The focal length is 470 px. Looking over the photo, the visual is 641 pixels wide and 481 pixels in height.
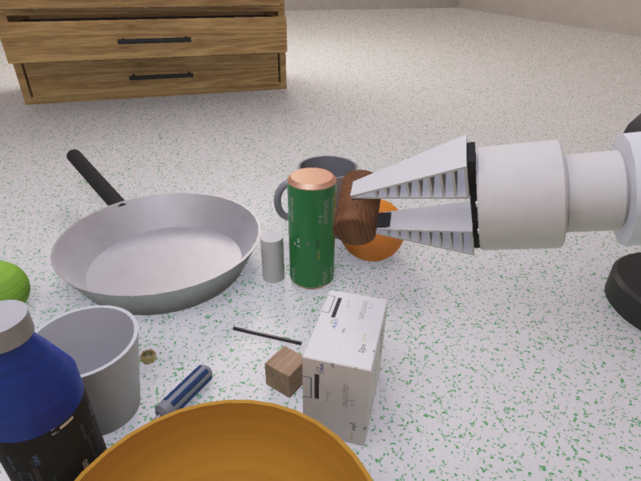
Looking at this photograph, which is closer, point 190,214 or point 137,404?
point 137,404

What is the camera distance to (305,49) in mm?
2016

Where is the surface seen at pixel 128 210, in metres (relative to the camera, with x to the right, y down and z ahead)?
(-0.264, -0.041, 0.640)

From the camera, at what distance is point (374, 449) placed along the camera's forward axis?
36.8 centimetres

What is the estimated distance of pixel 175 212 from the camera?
662 millimetres

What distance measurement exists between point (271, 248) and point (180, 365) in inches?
6.30

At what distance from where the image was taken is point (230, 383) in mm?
424

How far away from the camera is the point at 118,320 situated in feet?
1.29

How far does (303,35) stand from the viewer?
7.802 feet

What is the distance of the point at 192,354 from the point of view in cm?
45.4

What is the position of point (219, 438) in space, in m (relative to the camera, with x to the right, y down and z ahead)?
(-0.072, 0.142, 0.333)

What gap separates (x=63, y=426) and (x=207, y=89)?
1200mm

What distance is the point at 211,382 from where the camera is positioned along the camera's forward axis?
0.42m

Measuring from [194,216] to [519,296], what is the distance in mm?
440

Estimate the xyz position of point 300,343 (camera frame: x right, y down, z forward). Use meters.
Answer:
(-0.020, 0.103, 0.465)

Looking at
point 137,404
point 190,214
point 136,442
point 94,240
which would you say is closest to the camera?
point 136,442

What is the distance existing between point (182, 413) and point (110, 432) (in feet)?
0.33

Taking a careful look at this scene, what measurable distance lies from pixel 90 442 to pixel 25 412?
0.06m

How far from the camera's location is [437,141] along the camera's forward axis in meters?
1.00

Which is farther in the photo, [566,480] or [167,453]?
[566,480]

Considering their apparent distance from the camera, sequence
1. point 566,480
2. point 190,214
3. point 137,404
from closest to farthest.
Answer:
point 566,480, point 137,404, point 190,214

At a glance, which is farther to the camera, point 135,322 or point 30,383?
point 135,322

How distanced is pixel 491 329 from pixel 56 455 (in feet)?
1.31
